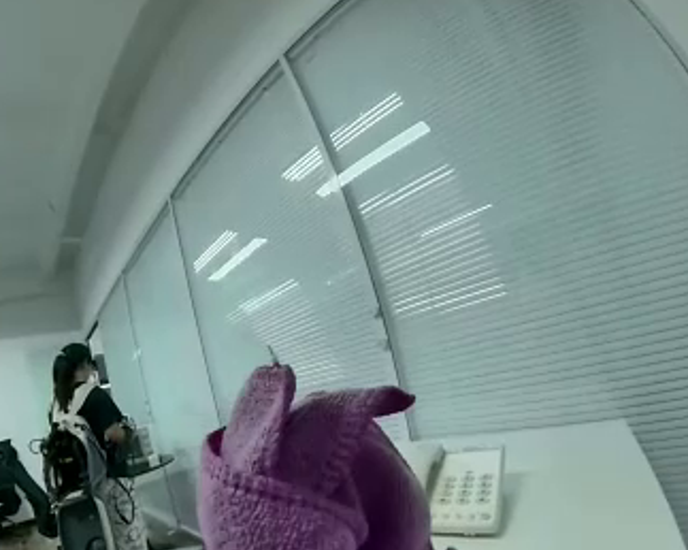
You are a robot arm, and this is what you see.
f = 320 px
depth order the spot at pixel (x=124, y=192) vs the spot at pixel (x=111, y=463) - farther - The spot at pixel (x=124, y=192).
estimated 3D distance, the purple cloth at (x=297, y=487) to the spot at pixel (x=3, y=395) - 16 ft.
closer to camera (the spot at pixel (x=527, y=310) vs the spot at pixel (x=373, y=207)) - The spot at pixel (x=527, y=310).
